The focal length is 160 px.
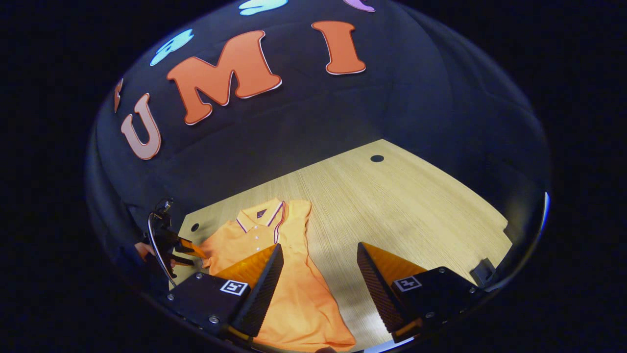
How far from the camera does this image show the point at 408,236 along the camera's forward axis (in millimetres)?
278

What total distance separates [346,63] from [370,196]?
1.664 feet

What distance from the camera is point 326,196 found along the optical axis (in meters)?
0.464

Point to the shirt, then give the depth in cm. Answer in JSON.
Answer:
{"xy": [289, 284], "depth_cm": 25.2}

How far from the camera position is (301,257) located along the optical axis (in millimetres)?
303

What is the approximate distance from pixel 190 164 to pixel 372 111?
2.483ft

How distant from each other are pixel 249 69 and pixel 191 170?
466 mm

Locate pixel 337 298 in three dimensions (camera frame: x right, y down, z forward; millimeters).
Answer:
(44, 246, 212)

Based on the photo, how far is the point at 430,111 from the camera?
55.9cm

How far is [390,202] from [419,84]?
63.4 cm

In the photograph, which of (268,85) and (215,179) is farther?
(215,179)

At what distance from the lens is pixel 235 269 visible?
0.088m

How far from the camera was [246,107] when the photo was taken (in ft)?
1.362

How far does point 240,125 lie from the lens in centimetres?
44.9

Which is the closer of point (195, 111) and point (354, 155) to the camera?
point (195, 111)

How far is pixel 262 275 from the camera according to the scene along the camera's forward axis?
8.7 centimetres

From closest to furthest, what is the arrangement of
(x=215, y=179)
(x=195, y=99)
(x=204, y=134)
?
(x=195, y=99) → (x=204, y=134) → (x=215, y=179)

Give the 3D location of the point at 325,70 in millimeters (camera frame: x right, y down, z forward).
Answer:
(36, -409, 397)
